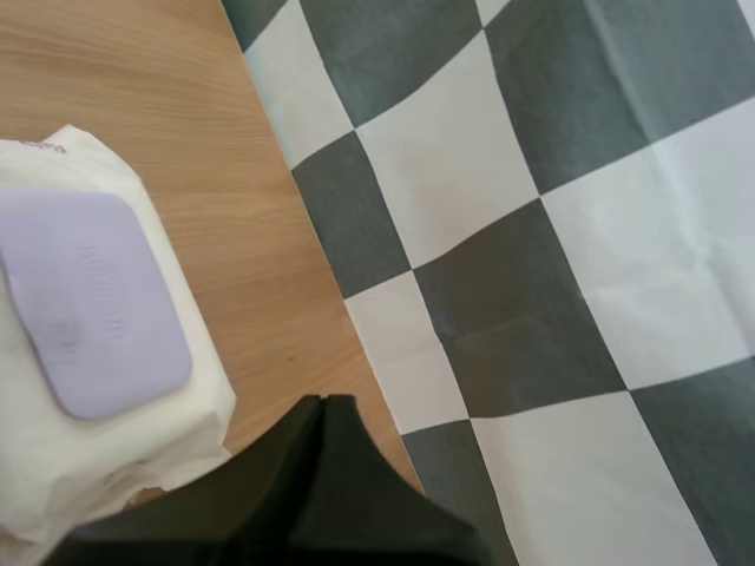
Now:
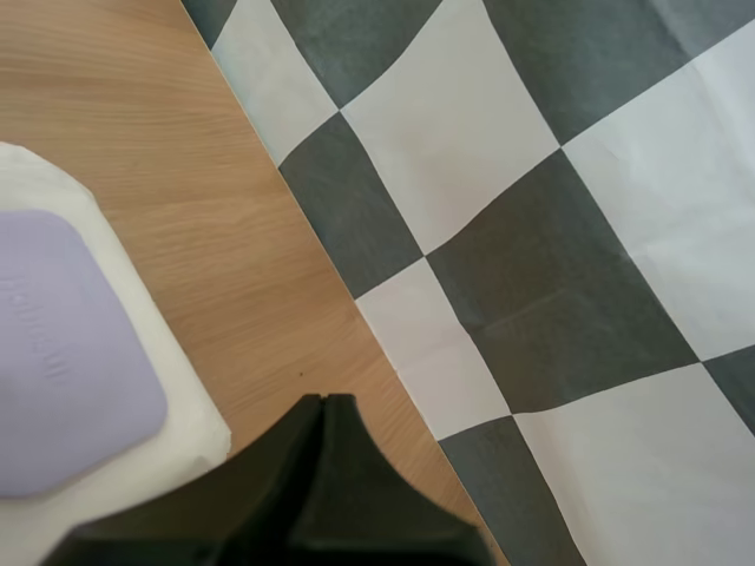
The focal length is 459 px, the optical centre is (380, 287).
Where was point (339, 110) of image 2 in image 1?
[354, 129]
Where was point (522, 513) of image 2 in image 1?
[466, 507]
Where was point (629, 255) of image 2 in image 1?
[583, 295]
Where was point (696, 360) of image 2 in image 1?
[625, 388]
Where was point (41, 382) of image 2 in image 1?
[102, 334]
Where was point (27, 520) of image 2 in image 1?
[86, 439]
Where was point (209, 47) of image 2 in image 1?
[242, 52]
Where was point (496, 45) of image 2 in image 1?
[498, 101]
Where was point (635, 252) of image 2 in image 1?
[588, 294]
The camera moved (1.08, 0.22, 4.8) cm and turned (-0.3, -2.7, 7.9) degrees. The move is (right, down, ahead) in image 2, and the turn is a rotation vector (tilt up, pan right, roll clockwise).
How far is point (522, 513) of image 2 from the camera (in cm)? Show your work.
Match in image 1: (466, 507)
Lens distortion: small
Without the rotation = (466, 507) rotated by (0.3, 2.7, -7.9) degrees = (518, 491)
Parallax in y = 491 - 513 = -22 px
Pixels from centre = 491 - 287 = 204 px
Depth = (focal length * move down - pixels from centre * move ahead) / parallax = (459 * 0.22 - 204 * 4.8) / (-22) = (100.98 - 979.2) / (-22) = -878.22 / (-22) = 39.9 cm
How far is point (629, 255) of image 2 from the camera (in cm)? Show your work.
Match in image 1: (583, 295)
Lens distortion: small
Without the rotation = (583, 295) rotated by (0.3, 2.7, -7.9) degrees = (608, 263)
Parallax in x = 608 - 629 = -21 px
Pixels from centre = 608 - 380 = 228 px
Depth = (focal length * move right - pixels from centre * move ahead) / parallax = (459 * 1.08 - 228 * 4.8) / (-21) = (495.72 - 1094.4) / (-21) = -598.68 / (-21) = 28.5 cm
